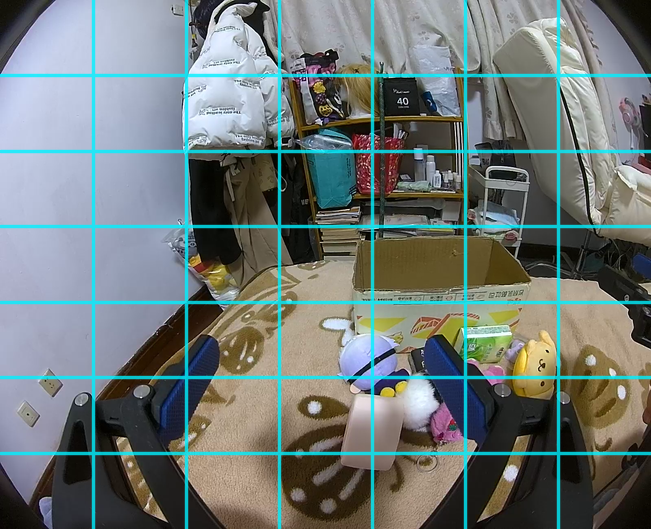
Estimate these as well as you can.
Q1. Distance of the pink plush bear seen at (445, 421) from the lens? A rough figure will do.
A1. roughly 20 centimetres

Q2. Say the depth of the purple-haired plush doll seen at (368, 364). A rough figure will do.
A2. roughly 27 centimetres

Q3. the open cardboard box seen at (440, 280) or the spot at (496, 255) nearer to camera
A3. the spot at (496, 255)

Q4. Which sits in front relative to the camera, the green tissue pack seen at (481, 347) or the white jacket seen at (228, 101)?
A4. the green tissue pack

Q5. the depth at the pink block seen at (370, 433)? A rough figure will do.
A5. roughly 19 centimetres

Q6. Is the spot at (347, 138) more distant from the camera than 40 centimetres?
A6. yes

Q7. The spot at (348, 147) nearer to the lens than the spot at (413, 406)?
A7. no

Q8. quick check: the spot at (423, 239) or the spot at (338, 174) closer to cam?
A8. the spot at (423, 239)

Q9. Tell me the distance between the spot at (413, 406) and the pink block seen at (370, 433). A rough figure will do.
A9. roughly 5 centimetres

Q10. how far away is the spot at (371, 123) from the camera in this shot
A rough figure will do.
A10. roughly 90 centimetres

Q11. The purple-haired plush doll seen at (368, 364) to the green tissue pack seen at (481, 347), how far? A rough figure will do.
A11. roughly 15 centimetres

